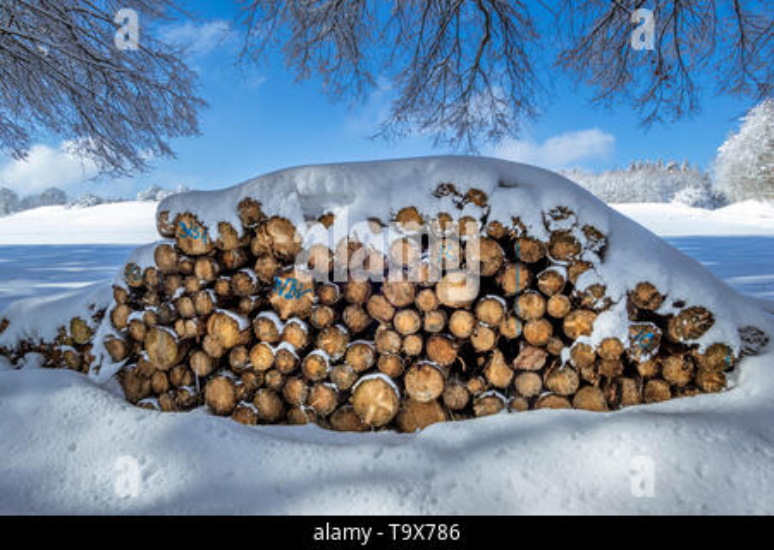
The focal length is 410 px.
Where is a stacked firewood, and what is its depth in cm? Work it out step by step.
Location: (394, 325)
Edge pixels: (110, 320), (730, 351)
Size in pixels = √((730 - 110)² + (351 - 320)²) = 621 px
Actual size ≈ 420.0 cm
Distance from the camera = focal length × actual size / size in pixels = 410 × 420.0 / 621 = 277.3 cm
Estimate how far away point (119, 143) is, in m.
4.031
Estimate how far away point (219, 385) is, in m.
2.808
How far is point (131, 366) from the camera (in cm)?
288.8
